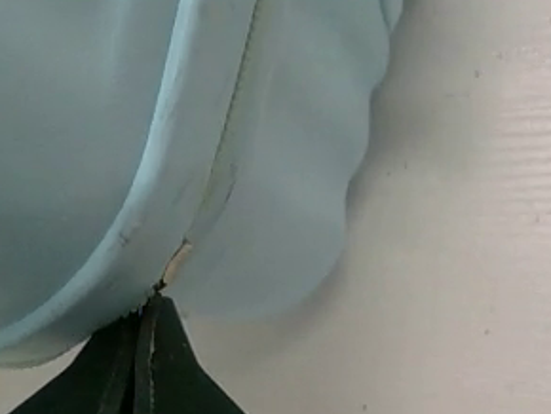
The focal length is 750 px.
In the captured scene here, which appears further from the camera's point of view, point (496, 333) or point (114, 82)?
point (496, 333)

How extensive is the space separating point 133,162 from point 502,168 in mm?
140

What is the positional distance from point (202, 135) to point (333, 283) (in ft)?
0.40

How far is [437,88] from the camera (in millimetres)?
233

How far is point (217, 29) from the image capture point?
4.51 inches

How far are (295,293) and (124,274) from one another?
0.09 meters

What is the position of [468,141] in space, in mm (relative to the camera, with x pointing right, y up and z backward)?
(55, 19, -227)

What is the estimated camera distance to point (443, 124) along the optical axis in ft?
0.76

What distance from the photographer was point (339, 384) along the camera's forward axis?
0.22m

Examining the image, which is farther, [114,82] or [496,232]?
[496,232]

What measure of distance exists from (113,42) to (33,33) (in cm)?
1.3

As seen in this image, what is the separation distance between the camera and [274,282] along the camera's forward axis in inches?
7.33

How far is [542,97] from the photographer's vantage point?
22.1 cm

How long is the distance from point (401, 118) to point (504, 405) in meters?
0.09

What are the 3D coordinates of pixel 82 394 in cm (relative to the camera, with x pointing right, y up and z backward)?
(-2.4, -2.4, -9.2)

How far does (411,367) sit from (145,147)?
5.27 inches

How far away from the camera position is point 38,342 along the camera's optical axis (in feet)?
0.37

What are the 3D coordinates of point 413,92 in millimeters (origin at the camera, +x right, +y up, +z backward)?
(41, 35, -236)

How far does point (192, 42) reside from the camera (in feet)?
0.36

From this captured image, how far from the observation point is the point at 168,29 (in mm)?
110
